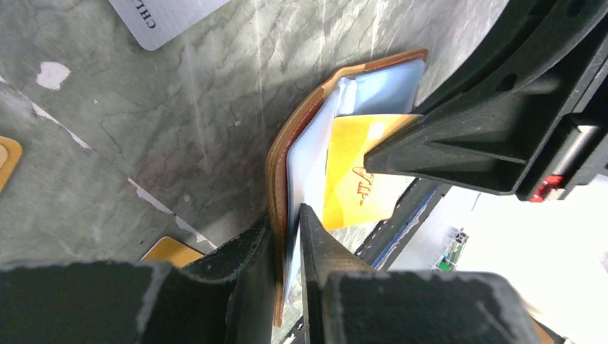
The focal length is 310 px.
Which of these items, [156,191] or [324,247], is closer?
[324,247]

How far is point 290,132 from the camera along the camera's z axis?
4.80 inches

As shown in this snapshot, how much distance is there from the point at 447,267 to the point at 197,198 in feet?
2.892

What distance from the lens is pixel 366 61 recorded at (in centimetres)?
16.8

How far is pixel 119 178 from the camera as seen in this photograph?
0.101m

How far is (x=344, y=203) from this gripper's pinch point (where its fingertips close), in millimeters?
56

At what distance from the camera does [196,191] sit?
0.414 ft

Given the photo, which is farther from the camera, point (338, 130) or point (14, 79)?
point (338, 130)

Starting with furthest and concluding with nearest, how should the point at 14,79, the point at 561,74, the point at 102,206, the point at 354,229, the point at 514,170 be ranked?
1. the point at 354,229
2. the point at 514,170
3. the point at 561,74
4. the point at 102,206
5. the point at 14,79

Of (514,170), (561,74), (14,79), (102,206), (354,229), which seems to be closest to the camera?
(14,79)

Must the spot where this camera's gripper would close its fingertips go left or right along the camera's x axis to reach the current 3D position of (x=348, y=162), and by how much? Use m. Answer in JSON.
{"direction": "right", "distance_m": 0.032}

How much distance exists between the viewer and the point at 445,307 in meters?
0.031

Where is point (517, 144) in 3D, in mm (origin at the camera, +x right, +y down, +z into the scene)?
(109, -15, 157)

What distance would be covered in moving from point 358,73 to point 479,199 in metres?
0.704

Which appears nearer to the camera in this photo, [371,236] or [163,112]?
[163,112]

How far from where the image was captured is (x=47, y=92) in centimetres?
7.8

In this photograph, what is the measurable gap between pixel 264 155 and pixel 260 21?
0.057 meters

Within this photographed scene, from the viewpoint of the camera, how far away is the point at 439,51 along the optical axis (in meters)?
0.226

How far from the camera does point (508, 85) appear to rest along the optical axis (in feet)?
0.447

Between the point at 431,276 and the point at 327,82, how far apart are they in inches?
4.90

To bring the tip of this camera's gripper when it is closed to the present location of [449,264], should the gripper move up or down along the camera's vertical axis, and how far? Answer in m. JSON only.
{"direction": "down", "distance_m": 0.237}

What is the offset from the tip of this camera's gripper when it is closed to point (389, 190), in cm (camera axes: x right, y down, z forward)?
(6.4, -0.7, 5.7)

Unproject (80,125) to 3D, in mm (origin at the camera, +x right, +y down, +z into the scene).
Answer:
(-63, -14, 86)

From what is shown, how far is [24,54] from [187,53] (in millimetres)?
40

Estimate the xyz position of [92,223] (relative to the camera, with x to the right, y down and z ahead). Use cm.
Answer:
(-7.0, 1.6, 10.1)

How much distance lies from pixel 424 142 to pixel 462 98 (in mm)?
29

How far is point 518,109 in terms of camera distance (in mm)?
149
